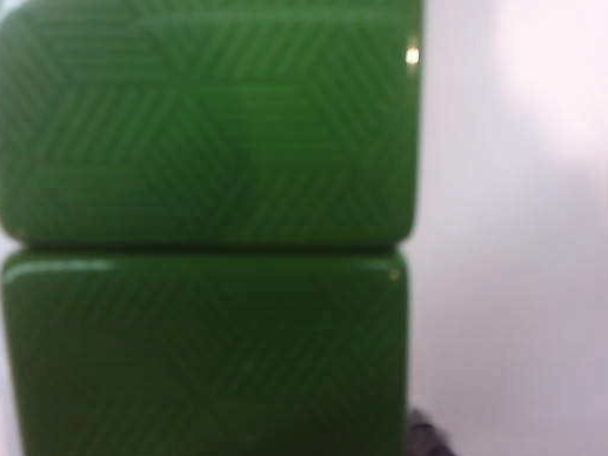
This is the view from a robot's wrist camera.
Please tell me the depth of the point at (575, 49) as seen from the camera.
=> 3.5 inches
Please tell me the depth of the point at (549, 4) as seen from the camera.
=> 3.5 inches
Please tell me the depth of the point at (479, 142) as seen from the camera.
=> 3.7 inches
Please tell me the depth of the point at (375, 101) as seen from the camera.
=> 2.0 inches
Please tell me the depth of the point at (474, 286) as seen from the camera.
=> 4.0 inches
Please tell me the depth of the point at (489, 297) as seen from the camera.
=> 4.0 inches
If I drew a straight line from the point at (479, 142) to the point at (575, 49), how long would it be?
=> 0.9 inches
